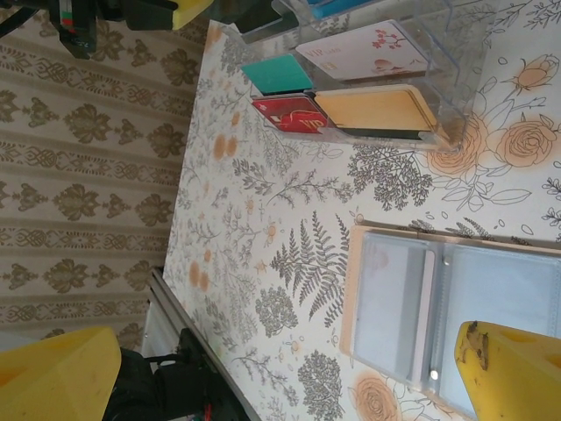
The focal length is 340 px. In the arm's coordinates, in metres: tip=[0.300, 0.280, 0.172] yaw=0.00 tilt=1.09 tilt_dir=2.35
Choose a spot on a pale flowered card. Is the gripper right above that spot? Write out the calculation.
Pale flowered card: pixel (365, 48)
Spot straight below the gripper: (511, 315)
Gap right in the image ≈ -0.034 m
Gap up in the image ≈ 0.159 m
Image right, in the arm's axes = (cos(yaw), sin(yaw)) = (cos(0.00), sin(0.00)) = (1.000, 0.000)
Image up, in the arm's axes = (-sin(yaw), cos(yaw)) = (0.000, 1.000)
Move = gap right × image right + gap up × image up = -0.034 × (1.000, 0.000) + 0.159 × (0.000, 1.000) = (-0.034, 0.159) m
New position = tip + move = (0.300, 0.280) + (-0.034, 0.159) = (0.266, 0.439) m
Distance to move = √((-0.034)² + 0.159²) = 0.163 m
Lined up (within 0.02 m)? 0.163 ≥ 0.02, so no
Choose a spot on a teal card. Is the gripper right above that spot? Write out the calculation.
Teal card: pixel (276, 73)
Spot straight below the gripper: (511, 315)
Gap right in the image ≈ -0.127 m
Gap up in the image ≈ 0.197 m
Image right, in the arm's axes = (cos(yaw), sin(yaw)) = (cos(0.00), sin(0.00)) = (1.000, 0.000)
Image up, in the arm's axes = (-sin(yaw), cos(yaw)) = (0.000, 1.000)
Move = gap right × image right + gap up × image up = -0.127 × (1.000, 0.000) + 0.197 × (0.000, 1.000) = (-0.127, 0.197) m
New position = tip + move = (0.300, 0.280) + (-0.127, 0.197) = (0.173, 0.477) m
Distance to move = √((-0.127)² + 0.197²) = 0.234 m
Lined up (within 0.02 m)? 0.234 ≥ 0.02, so no
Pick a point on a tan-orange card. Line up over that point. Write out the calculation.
Tan-orange card: pixel (377, 107)
Spot straight below the gripper: (511, 315)
Gap right in the image ≈ -0.046 m
Gap up in the image ≈ 0.132 m
Image right, in the arm's axes = (cos(yaw), sin(yaw)) = (cos(0.00), sin(0.00)) = (1.000, 0.000)
Image up, in the arm's axes = (-sin(yaw), cos(yaw)) = (0.000, 1.000)
Move = gap right × image right + gap up × image up = -0.046 × (1.000, 0.000) + 0.132 × (0.000, 1.000) = (-0.046, 0.132) m
New position = tip + move = (0.300, 0.280) + (-0.046, 0.132) = (0.254, 0.412) m
Distance to move = √((-0.046)² + 0.132²) = 0.140 m
Lined up before moving (within 0.02 m)? 0.140 ≥ 0.02, so no
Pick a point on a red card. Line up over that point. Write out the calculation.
Red card: pixel (288, 111)
Spot straight below the gripper: (511, 315)
Gap right in the image ≈ -0.139 m
Gap up in the image ≈ 0.172 m
Image right, in the arm's axes = (cos(yaw), sin(yaw)) = (cos(0.00), sin(0.00)) = (1.000, 0.000)
Image up, in the arm's axes = (-sin(yaw), cos(yaw)) = (0.000, 1.000)
Move = gap right × image right + gap up × image up = -0.139 × (1.000, 0.000) + 0.172 × (0.000, 1.000) = (-0.139, 0.172) m
New position = tip + move = (0.300, 0.280) + (-0.139, 0.172) = (0.161, 0.452) m
Distance to move = √((-0.139)² + 0.172²) = 0.221 m
Lined up before moving (within 0.02 m)? 0.221 ≥ 0.02, so no
